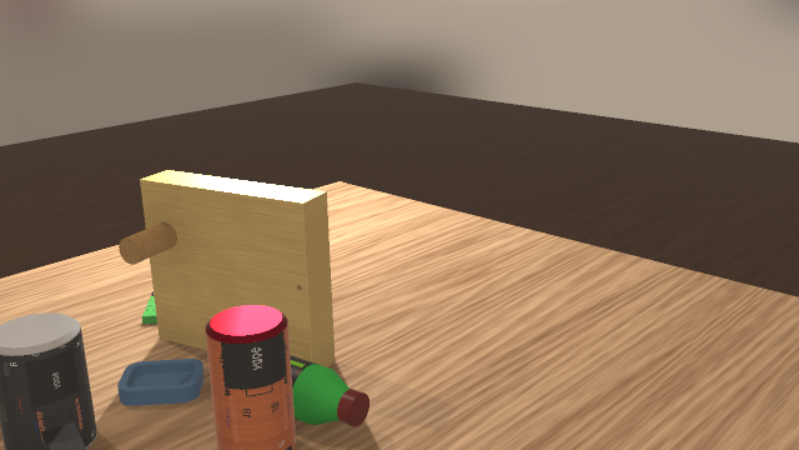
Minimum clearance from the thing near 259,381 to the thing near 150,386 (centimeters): 8cm
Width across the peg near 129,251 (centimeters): 3cm
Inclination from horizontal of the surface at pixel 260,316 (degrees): 0°
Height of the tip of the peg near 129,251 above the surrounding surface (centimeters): 5cm
